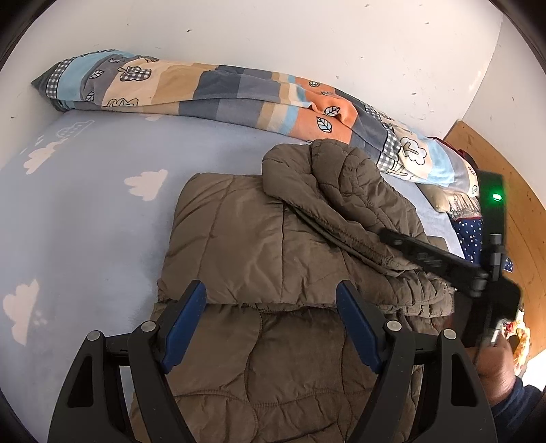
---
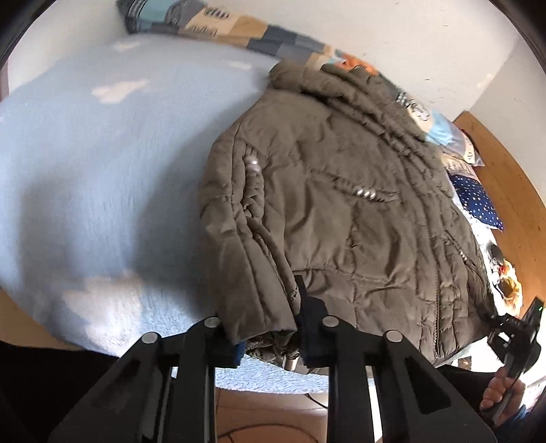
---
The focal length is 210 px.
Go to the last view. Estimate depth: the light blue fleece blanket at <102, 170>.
5.3 inches
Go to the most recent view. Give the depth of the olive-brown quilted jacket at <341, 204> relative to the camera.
6.8 inches
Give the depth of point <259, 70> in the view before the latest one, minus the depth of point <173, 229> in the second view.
21.9 inches
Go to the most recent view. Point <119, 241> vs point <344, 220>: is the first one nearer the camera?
yes
